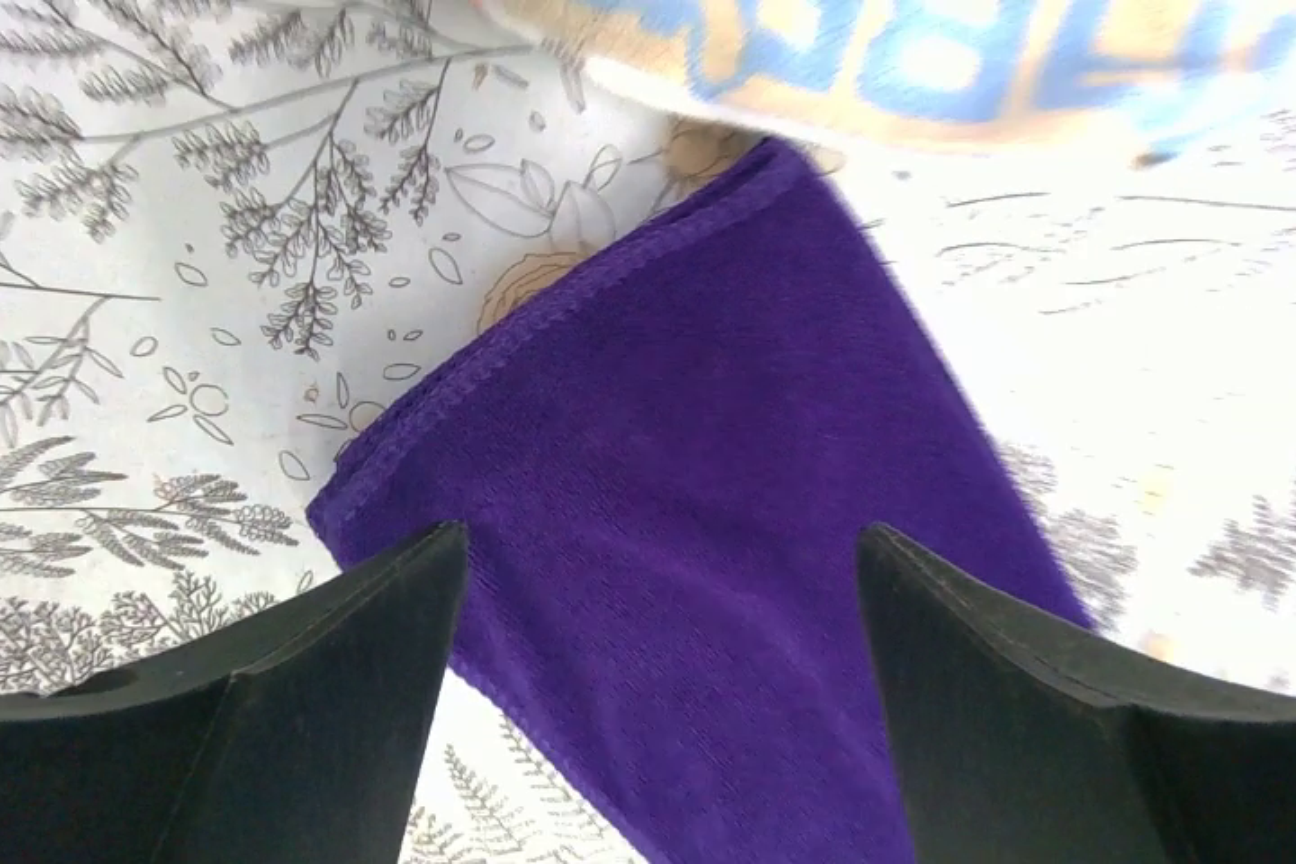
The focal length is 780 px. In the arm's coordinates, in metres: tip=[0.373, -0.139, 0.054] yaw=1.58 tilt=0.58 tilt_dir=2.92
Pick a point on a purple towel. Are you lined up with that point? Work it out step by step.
Purple towel: at (704, 413)
Going straight down, the gripper lands at: (633, 454)
Offset right in the picture ~ 0.018 m
Offset up in the picture ~ 0.011 m
Picture right, in the arm's axes = (cos(yaw), sin(yaw)) = (cos(1.58), sin(1.58)) = (-0.009, 1.000)
Picture up, in the arm's axes = (-sin(yaw), cos(yaw)) = (-1.000, -0.009)
Move = offset right * picture right + offset up * picture up = 0.018 * (-0.009, 1.000) + 0.011 * (-1.000, -0.009) = (-0.011, 0.018) m
New position = tip + move = (0.373, -0.139) + (-0.011, 0.018) = (0.362, -0.121) m
Length of the move = sqrt((-0.011)**2 + 0.018**2) = 0.021 m
Lined up (within 0.02 m)? 0.021 >= 0.02, so no
